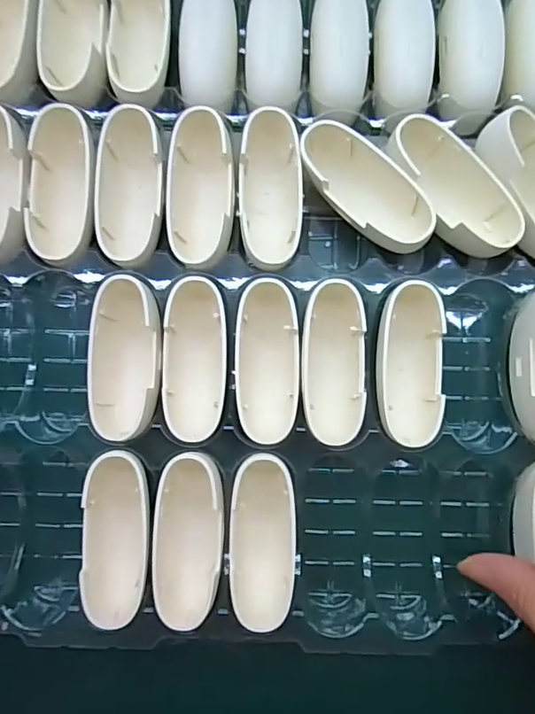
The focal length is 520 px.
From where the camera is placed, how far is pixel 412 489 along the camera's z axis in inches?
9.50

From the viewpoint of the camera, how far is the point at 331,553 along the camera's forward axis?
0.780ft

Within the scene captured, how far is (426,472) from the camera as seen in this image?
0.242m

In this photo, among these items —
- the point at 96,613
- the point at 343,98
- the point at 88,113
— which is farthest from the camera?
the point at 343,98

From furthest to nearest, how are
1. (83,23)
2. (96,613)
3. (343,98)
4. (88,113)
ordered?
(343,98), (83,23), (88,113), (96,613)

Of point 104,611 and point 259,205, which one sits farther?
point 259,205

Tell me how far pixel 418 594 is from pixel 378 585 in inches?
0.73

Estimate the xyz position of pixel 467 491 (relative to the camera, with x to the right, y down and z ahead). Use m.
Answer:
(0.093, 0.062, 0.241)

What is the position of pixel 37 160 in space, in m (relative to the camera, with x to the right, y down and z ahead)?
(-0.103, -0.088, 0.232)

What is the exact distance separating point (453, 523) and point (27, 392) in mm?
205

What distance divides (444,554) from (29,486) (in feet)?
0.627

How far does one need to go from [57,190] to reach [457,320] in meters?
0.200

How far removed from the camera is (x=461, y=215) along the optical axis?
0.237 metres

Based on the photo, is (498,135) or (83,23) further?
(83,23)

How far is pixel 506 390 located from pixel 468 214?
0.082 metres

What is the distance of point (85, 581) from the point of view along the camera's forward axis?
0.693 feet

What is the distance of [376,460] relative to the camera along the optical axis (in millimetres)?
242

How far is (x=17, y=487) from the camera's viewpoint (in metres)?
0.234

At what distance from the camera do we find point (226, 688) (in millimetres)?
256

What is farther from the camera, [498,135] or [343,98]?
[343,98]

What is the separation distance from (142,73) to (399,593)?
275mm

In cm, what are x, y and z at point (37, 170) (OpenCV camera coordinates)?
(-10.3, -8.4, 23.3)

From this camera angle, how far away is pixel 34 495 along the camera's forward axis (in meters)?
0.238
